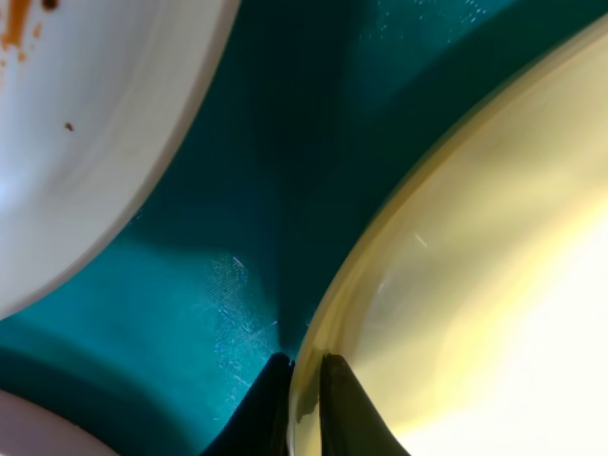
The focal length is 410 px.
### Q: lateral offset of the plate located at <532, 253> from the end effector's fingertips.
Right 4.8 cm.

